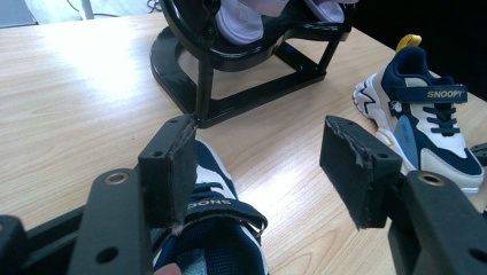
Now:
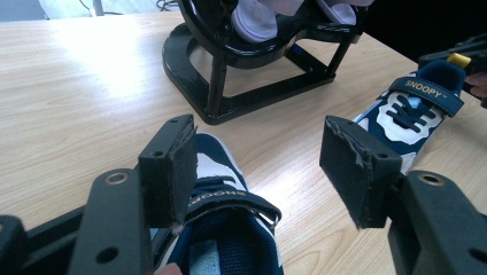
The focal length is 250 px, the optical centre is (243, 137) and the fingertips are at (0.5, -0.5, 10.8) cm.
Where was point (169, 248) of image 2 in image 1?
[156, 256]
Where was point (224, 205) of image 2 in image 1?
[208, 215]
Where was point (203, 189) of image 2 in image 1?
[190, 197]
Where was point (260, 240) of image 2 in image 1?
[245, 249]
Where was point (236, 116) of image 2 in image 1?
[225, 118]
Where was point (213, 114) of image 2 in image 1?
[201, 117]
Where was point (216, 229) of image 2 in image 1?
[203, 239]
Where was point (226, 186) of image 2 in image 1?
[214, 193]
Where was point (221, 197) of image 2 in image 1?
[205, 207]
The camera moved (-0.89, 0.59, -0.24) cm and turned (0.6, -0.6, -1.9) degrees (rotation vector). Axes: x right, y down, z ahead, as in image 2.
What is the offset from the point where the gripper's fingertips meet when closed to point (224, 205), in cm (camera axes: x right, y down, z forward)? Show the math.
Match in image 1: (208, 215)
Lens distortion: small
With the camera's turn undone = (208, 215) rotated by (-0.6, 0.6, 1.9) degrees = (208, 217)
Parallax in x = 208 − 224 = -16 px
Pixels from centre = 208 − 243 = -35 px
Depth = (focal length × move right − pixels from centre × move ahead) / parallax = (250 × (-0.89) − (-35) × (-0.24)) / (-16) = (-222.5 − 8.4) / (-16) = -230.9 / (-16) = 14.4 cm
Right of the camera = (x − centre x) × depth / focal length = (224 − 243) × 14.4 / 250 = -1.1 cm
Down from the camera = (y − centre y) × depth / focal length = (205 − 137) × 14.4 / 250 = 3.9 cm
From the fingertips = (right, down, depth) − fingertips = (-1.1, 3.9, 14.4) − (0.5, -0.5, 10.8) = (-1.6, 4.4, 3.6) cm
Is that point where the fingertips would close? no
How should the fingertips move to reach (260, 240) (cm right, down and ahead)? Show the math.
Match in image 1: (245, 249)
Lens distortion: small
With the camera's turn undone = (245, 249) rotated by (-0.6, 0.6, 1.9) degrees = (244, 252)
Parallax in x = 244 − 260 = -16 px
Pixels from centre = 244 − 243 = 1 px
Depth = (focal length × move right − pixels from centre × move ahead) / parallax = (250 × (-0.89) − 1 × (-0.24)) / (-16) = (-222.5 − (-0.24)) / (-16) = -222.26 / (-16) = 13.9 cm
Right of the camera = (x − centre x) × depth / focal length = (260 − 243) × 13.9 / 250 = 0.9 cm
Down from the camera = (y − centre y) × depth / focal length = (240 − 137) × 13.9 / 250 = 5.7 cm
From the fingertips = (right, down, depth) − fingertips = (0.9, 5.7, 13.9) − (0.5, -0.5, 10.8) = (0.4, 6.2, 3.1) cm
Is that point where the fingertips would close? no
